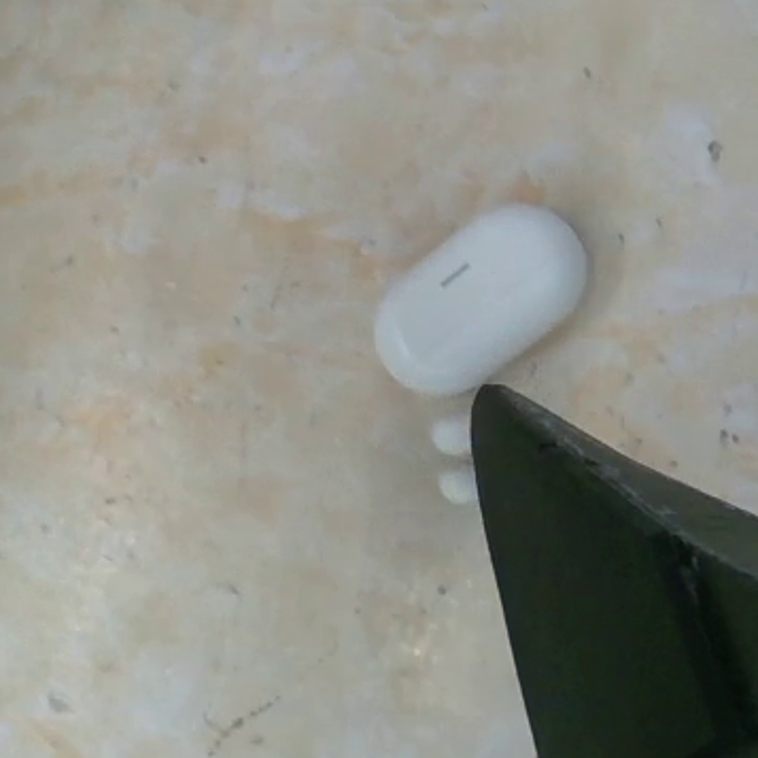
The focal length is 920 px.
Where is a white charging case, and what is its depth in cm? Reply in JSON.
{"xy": [489, 294], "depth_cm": 26.3}
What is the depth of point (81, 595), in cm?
32.3
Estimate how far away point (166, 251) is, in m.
0.332
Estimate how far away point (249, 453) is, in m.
0.308
